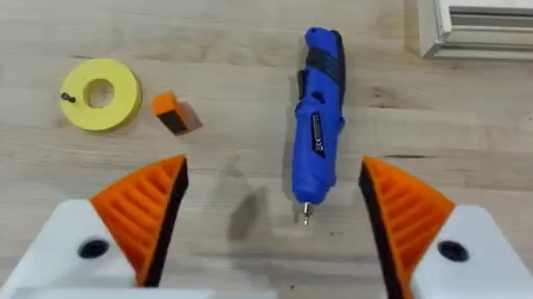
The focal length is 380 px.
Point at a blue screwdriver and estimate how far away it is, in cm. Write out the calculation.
Location: (322, 77)
Edges: (314, 206), (324, 29)
Size in pixels = √((324 − 314)² + (206 − 29)²) = 177 px
Real size ≈ 20.2 cm
Depth = focal length × real size ÷ size in pixels = 380 × 20.2 ÷ 177 = 43.4 cm
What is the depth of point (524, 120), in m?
0.45
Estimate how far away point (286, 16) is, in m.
0.48
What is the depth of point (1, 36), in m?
0.48
